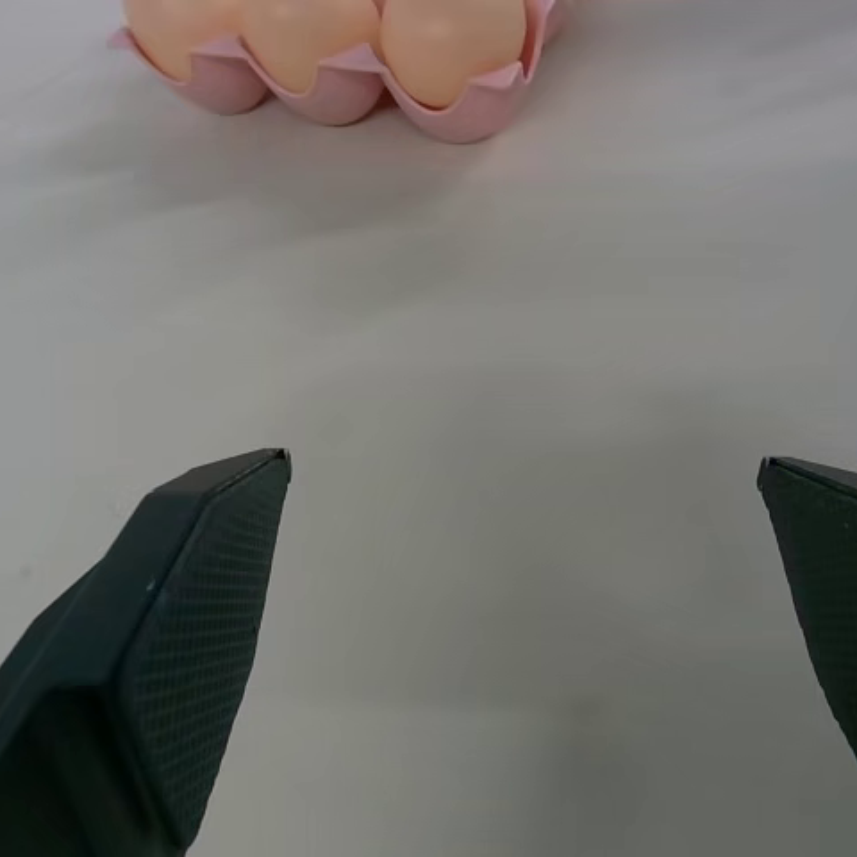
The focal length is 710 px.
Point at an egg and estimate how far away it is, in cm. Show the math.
Pixel: (438, 43)
Opposite edges: (384, 54), (520, 54)
Size in the image = 520 − 384 = 136 px
Actual size ≈ 3.8 cm
Distance = focal length × actual size ÷ size in the image = 710 × 3.8 ÷ 136 = 19.8 cm
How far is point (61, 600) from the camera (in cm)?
6.3
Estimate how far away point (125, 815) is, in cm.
6.1
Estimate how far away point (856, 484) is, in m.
0.082
